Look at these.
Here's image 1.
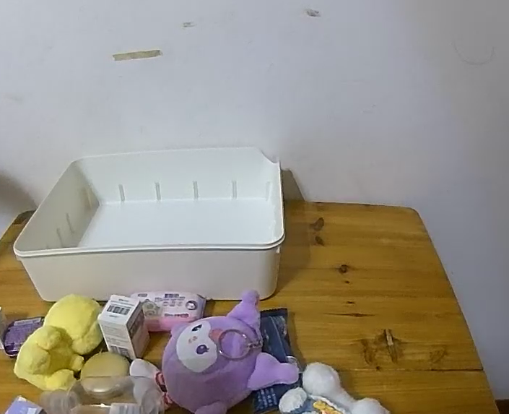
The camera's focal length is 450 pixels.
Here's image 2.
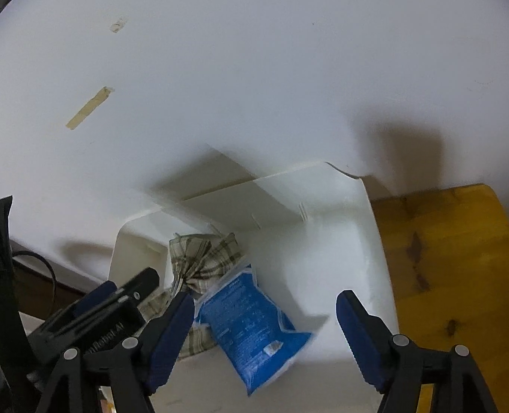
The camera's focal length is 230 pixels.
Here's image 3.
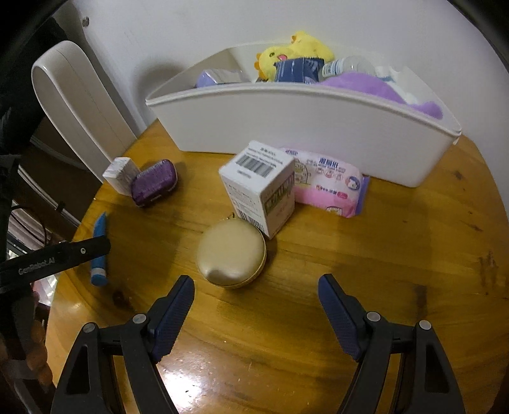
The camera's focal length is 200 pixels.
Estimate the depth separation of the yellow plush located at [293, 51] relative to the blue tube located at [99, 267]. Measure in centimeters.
3.9 centimeters.
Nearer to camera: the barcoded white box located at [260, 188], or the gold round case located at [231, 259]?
The barcoded white box.
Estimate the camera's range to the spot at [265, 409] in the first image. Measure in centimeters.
34.0 centimeters.
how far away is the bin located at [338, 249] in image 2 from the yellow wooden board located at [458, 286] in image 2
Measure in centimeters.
14.2 centimeters.
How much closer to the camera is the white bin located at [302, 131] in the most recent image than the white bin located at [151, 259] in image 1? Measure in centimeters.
28.2 centimeters.
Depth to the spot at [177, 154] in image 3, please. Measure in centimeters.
24.8 centimeters.
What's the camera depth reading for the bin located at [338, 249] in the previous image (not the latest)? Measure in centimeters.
22.8 centimeters.
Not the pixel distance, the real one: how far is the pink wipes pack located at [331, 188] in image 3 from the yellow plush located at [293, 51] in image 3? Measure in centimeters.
21.8 centimeters.
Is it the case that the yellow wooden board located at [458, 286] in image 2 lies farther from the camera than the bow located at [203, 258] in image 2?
No.
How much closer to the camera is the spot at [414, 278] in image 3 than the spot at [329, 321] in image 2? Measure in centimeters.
7.1 centimeters.
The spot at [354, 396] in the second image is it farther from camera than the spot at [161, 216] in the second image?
No.
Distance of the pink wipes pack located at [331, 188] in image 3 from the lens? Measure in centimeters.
15.6 centimeters.
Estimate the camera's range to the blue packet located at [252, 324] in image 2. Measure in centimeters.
19.8 centimeters.
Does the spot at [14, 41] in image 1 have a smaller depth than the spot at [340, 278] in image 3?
No.
